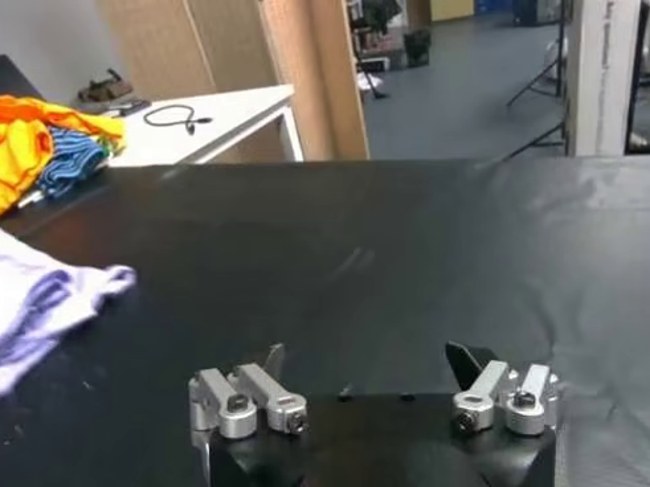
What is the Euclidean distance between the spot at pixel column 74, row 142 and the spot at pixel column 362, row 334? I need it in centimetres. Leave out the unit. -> 79.7
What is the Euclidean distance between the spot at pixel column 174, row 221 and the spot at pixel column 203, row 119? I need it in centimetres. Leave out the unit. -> 57.1
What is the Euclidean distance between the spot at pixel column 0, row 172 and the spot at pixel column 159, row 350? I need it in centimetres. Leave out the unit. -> 67.0
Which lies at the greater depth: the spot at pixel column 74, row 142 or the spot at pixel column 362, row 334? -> spot at pixel column 74, row 142
